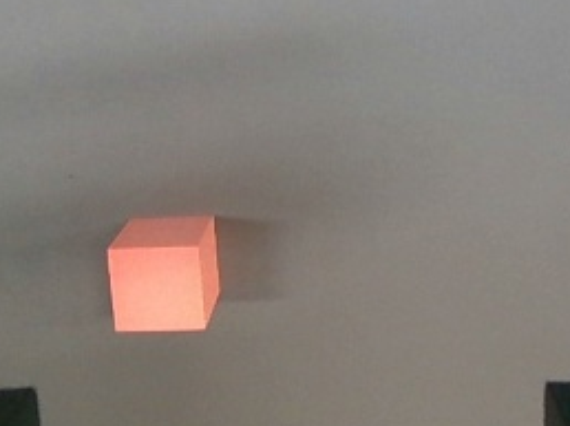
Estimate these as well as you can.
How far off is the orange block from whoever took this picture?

Approximately 57.0 cm.

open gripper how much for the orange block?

Approximately 7.3 cm.

